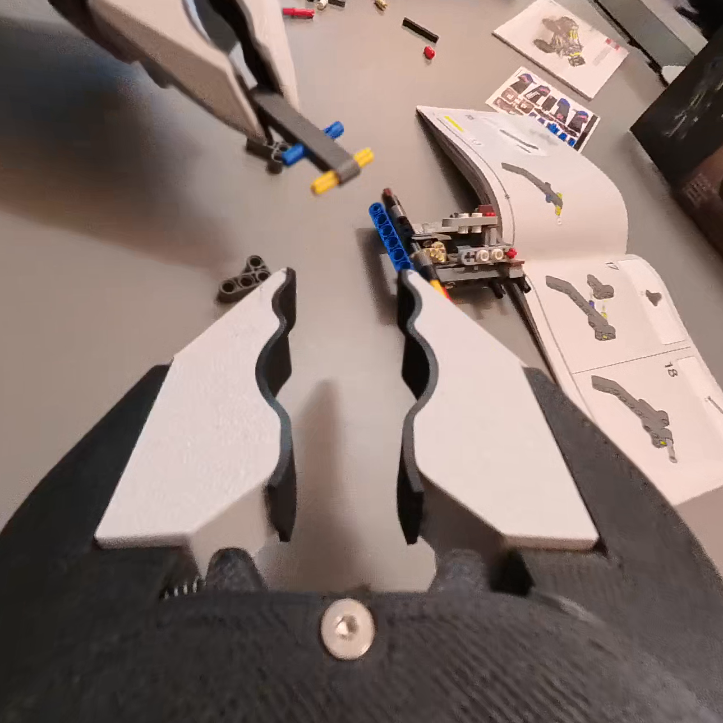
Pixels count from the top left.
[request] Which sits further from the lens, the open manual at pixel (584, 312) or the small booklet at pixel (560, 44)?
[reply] The small booklet
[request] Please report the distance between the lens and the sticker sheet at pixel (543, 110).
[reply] Approximately 0.339 m
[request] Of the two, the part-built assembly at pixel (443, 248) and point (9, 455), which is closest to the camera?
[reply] Point (9, 455)
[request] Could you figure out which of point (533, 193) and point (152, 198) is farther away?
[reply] Point (533, 193)
